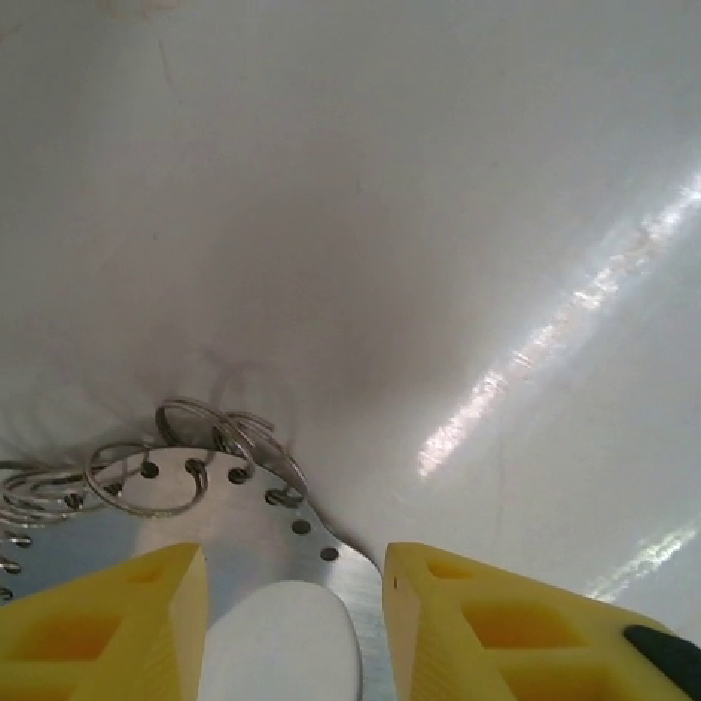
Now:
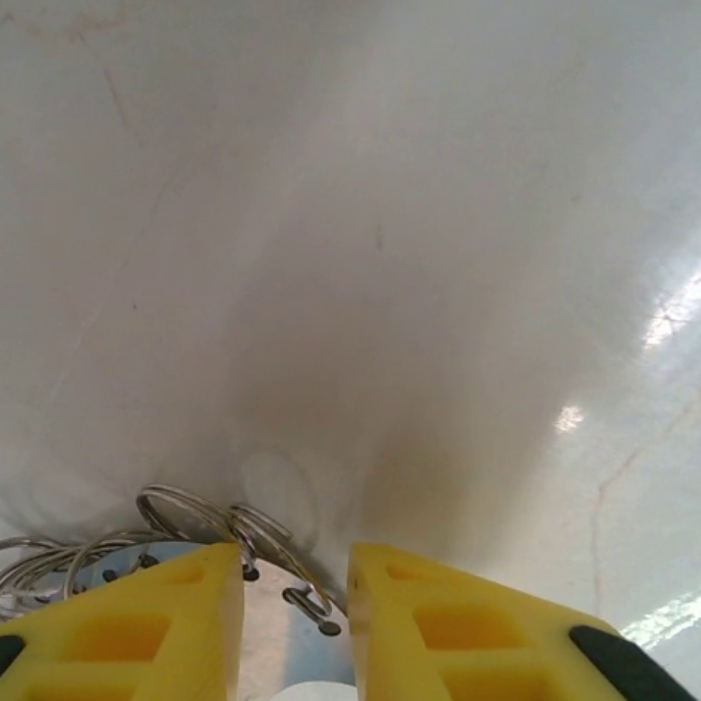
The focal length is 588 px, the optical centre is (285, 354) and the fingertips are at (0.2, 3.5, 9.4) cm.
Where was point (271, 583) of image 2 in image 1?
[257, 485]
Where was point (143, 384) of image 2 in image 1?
[157, 304]
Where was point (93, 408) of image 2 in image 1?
[107, 326]
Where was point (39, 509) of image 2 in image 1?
[39, 427]
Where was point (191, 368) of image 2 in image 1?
[201, 289]
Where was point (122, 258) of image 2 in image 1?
[151, 193]
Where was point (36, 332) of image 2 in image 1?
[62, 257]
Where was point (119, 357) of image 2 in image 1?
[138, 280]
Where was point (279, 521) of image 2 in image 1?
[270, 426]
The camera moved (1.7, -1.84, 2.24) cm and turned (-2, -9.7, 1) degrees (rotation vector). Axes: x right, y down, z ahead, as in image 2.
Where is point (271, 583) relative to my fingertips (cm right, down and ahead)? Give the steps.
Same point in image 1: (257, 485)
Lens distortion: small
With the camera's turn undone = (257, 485) rotated by (2, 9.7, -1) degrees = (359, 464)
Shift in y = 464 - 583 = -119 px
Pixels from centre = 464 - 354 = 110 px
Depth = (focal length * move down - pixels from centre * move ahead) / shift = (588 * (-1.84) - 110 * 2.24) / (-119) = (-1081.92 - 246.4) / (-119) = -1328.32 / (-119) = 11.2 cm
Right of the camera = (x - centre x) * depth / focal length = (271 - 285) * 11.2 / 588 = -0.3 cm
Down from the camera = (y - centre y) * depth / focal length = (583 - 354) * 11.2 / 588 = 4.4 cm
From the fingertips = (right, down, depth) - fingertips = (-0.3, 4.4, 11.2) - (0.2, 3.5, 9.4) = (-0.5, 0.9, 1.8) cm
Is that point where the fingertips would close? maybe
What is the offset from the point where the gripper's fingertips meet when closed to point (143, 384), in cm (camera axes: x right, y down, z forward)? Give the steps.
Same point in image 1: (157, 304)
Lens distortion: small
With the camera's turn undone = (157, 304) rotated by (2, 9.7, -1) degrees = (257, 286)
Shift in x = 257 - 143 = 114 px
Pixels from centre = 257 - 285 = -28 px
Depth = (focal length * move right - pixels from centre * move ahead) / shift = (588 * 1.7 - (-28) * 2.24) / 114 = (999.6 - (-62.72)) / 114 = 1062.32 / 114 = 9.3 cm
Right of the camera = (x - centre x) * depth / focal length = (143 - 285) * 9.3 / 588 = -2.2 cm
Down from the camera = (y - centre y) * depth / focal length = (384 - 354) * 9.3 / 588 = 0.5 cm
From the fingertips = (right, down, depth) - fingertips = (-2.2, 0.5, 9.3) - (0.2, 3.5, 9.4) = (-2.4, -3.0, -0.1) cm
Is that point where the fingertips would close? no
